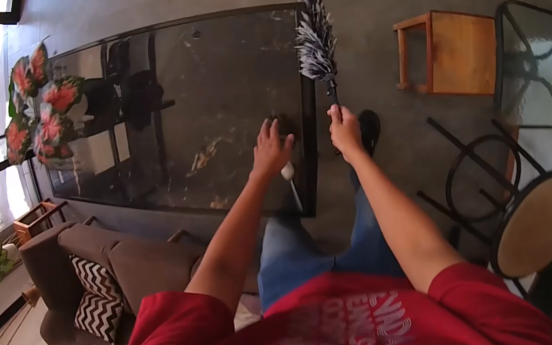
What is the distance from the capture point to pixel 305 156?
0.846 metres

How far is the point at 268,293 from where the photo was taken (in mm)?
628

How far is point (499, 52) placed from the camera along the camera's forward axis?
63.8 centimetres

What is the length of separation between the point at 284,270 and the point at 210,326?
379 millimetres

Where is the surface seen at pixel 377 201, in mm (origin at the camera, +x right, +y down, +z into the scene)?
(184, 55, 504)

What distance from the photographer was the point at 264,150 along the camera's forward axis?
68.9cm

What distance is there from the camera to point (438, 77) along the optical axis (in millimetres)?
747

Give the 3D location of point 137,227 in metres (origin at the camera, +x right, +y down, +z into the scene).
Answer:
(-0.856, 0.363, 1.619)

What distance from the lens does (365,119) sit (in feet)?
3.905

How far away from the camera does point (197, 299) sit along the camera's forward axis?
1.117 ft

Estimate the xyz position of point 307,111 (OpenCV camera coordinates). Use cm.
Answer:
(8.8, -16.9, 78.6)

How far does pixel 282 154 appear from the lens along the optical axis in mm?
685

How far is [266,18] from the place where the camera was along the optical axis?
703 mm
